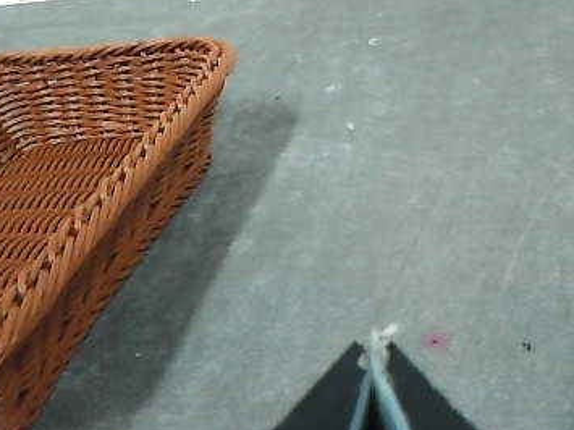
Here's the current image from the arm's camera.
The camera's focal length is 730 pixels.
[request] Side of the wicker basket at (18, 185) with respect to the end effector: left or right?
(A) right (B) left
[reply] (B) left
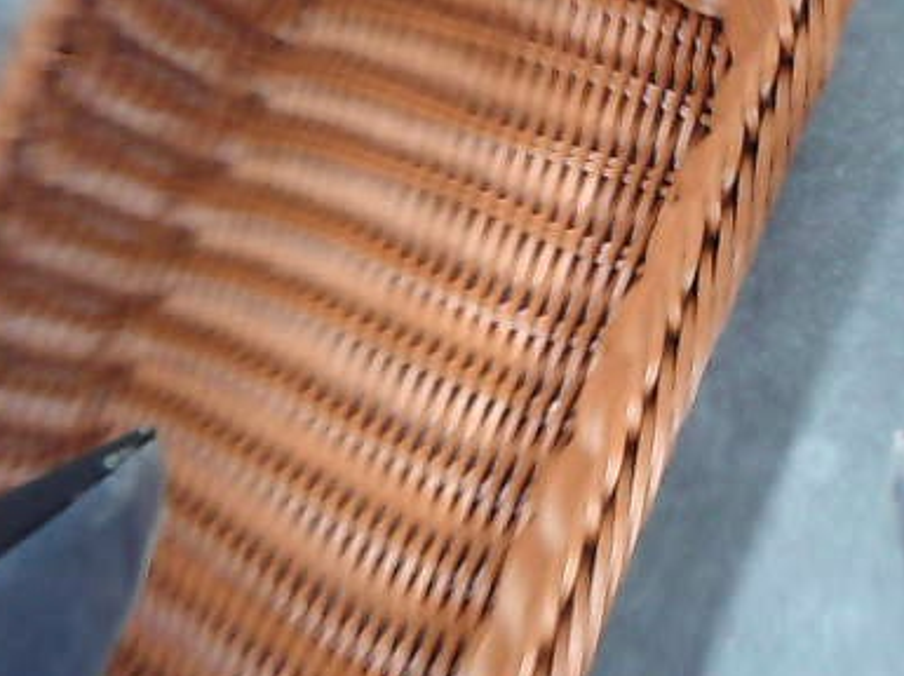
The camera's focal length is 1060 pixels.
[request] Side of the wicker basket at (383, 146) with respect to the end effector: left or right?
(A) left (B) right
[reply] (A) left
